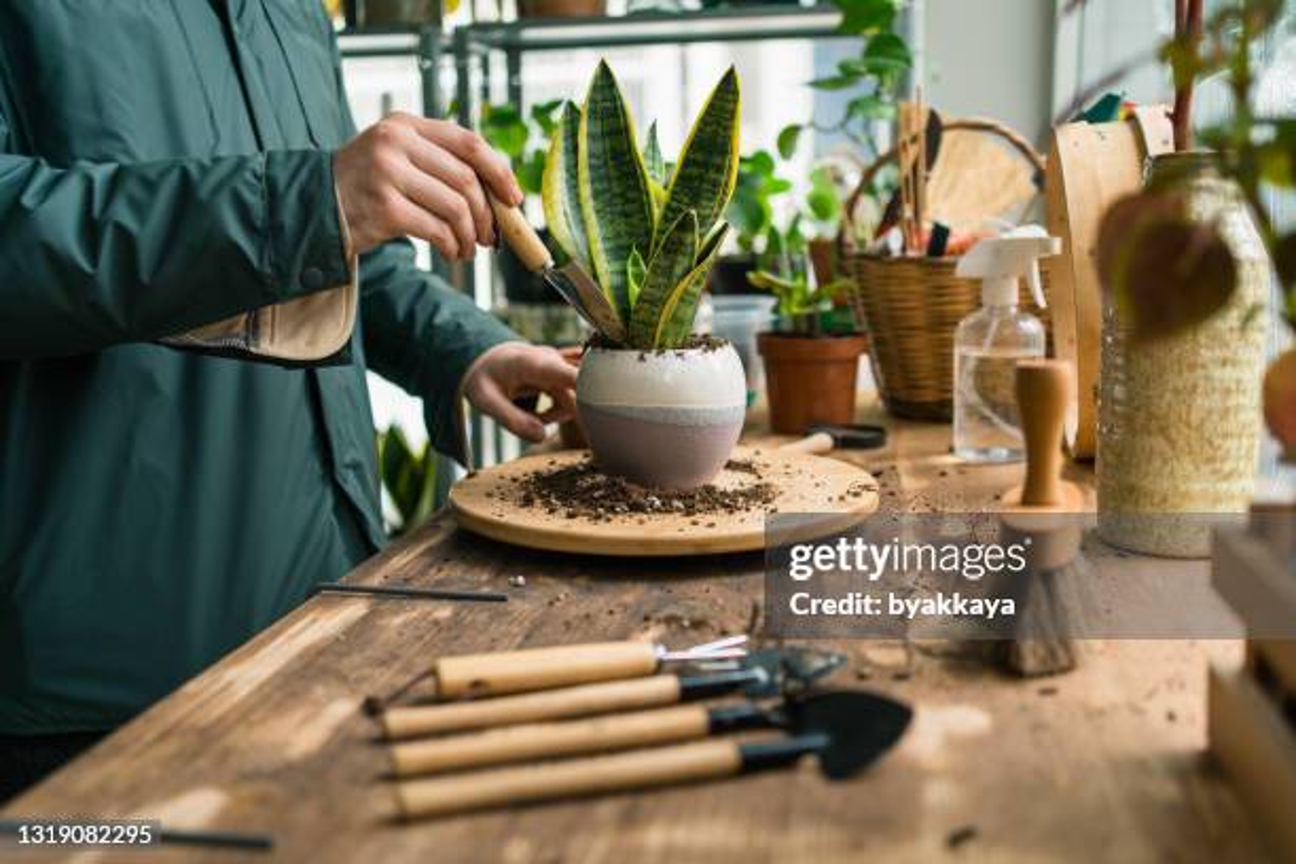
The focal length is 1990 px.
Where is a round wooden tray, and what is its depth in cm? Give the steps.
Position in the image: (653, 528)
Opposite edges: (458, 519), (873, 498)
Apparent size = sqrt((873 - 458)^2 + (519 - 498)^2) = 416 px
Physical size ≈ 28.4 cm
Depth = focal length * physical size / apparent size = 1990 * 28.4 / 416 = 135.9 cm
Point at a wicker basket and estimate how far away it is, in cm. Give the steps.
Position in the image: (915, 306)
Opposite edges: (896, 416), (949, 121)
Apparent size = sqrt((949 - 896)^2 + (416 - 121)^2) = 300 px
Physical size ≈ 28.6 cm
Depth = focal length * physical size / apparent size = 1990 * 28.6 / 300 = 189.7 cm
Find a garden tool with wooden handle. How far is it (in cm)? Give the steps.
Position in the image: (672, 765)
Opposite edges: (401, 803), (905, 727)
Apparent size = sqrt((905 - 401)^2 + (803 - 727)^2) = 510 px
Physical size ≈ 24.7 cm
Depth = focal length * physical size / apparent size = 1990 * 24.7 / 510 = 96.4 cm
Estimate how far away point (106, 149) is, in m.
1.493
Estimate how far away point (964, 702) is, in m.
1.056
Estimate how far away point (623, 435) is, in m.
1.401
